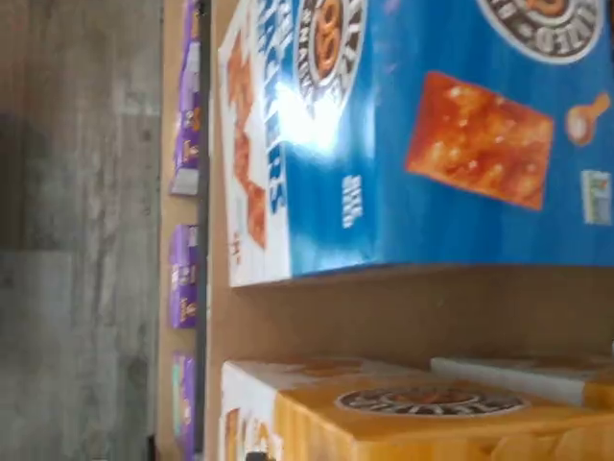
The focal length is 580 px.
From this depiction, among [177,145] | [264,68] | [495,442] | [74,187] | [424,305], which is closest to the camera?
[495,442]

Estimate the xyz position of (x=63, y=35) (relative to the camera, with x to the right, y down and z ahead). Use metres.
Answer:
(-0.441, -0.361, 1.022)

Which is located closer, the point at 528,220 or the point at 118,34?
the point at 528,220

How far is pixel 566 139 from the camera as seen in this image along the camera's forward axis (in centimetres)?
14.1

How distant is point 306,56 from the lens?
0.610 ft

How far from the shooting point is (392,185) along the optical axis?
0.430ft

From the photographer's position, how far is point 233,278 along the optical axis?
0.32m

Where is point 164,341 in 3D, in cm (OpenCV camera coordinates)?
(-24.8, 16.5, 95.3)

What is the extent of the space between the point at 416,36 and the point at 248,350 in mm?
232

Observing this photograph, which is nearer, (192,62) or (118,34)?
(192,62)

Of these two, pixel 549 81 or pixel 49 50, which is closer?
pixel 549 81

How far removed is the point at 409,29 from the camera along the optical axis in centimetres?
13.5

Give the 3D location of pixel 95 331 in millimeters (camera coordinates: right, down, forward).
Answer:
(-370, 153, 979)

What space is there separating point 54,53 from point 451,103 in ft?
3.44

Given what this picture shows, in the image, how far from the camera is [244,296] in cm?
33.2

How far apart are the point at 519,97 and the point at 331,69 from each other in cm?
5.4

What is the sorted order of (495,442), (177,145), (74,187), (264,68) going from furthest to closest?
(74,187) → (177,145) → (264,68) → (495,442)

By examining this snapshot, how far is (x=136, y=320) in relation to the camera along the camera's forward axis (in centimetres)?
100.1

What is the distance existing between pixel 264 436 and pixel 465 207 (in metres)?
0.12

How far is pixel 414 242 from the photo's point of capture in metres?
0.13

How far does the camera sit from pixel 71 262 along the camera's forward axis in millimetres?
980

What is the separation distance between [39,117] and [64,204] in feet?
0.51

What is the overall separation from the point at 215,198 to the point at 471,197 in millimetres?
225
